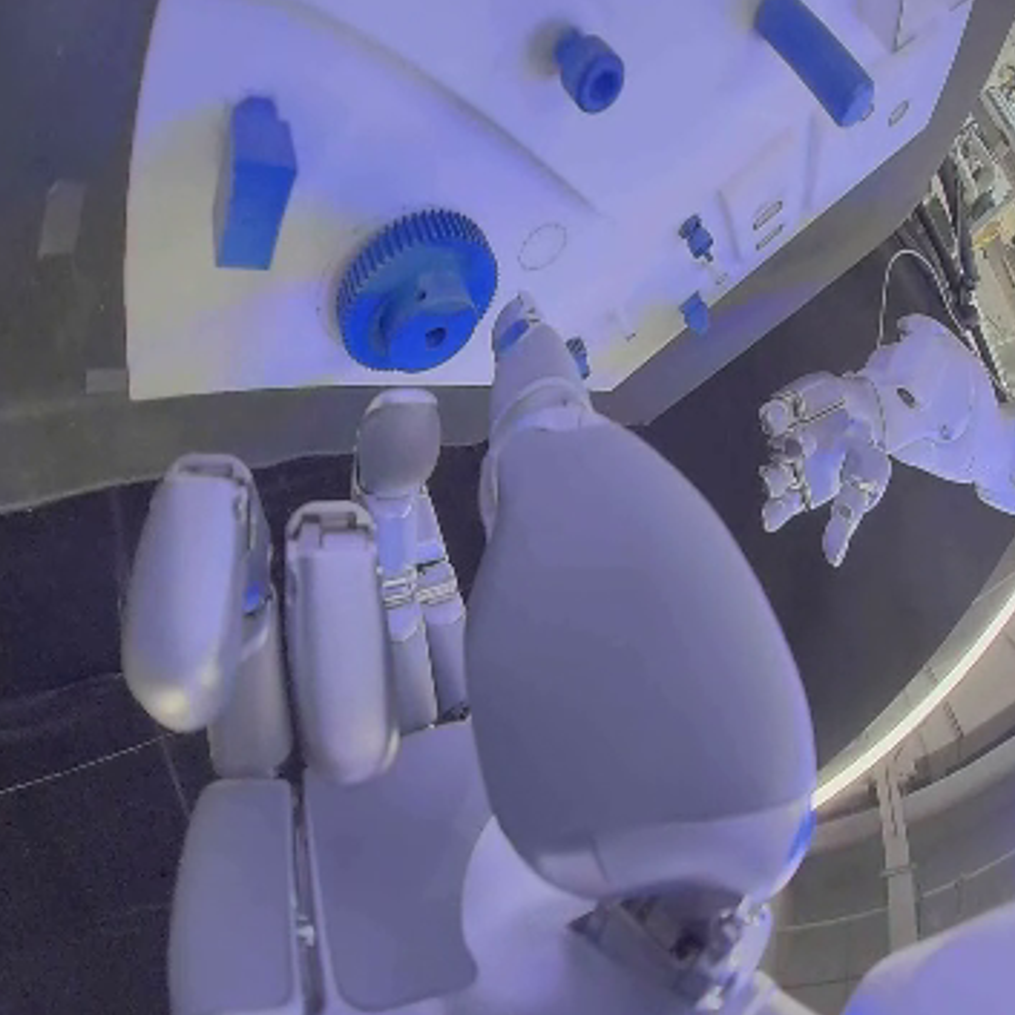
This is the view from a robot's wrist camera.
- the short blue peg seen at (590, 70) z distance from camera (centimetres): 6.3
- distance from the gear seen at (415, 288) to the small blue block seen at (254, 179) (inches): 2.6
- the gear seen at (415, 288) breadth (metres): 0.056
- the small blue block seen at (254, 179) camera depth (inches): 2.1
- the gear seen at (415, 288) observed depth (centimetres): 11.5
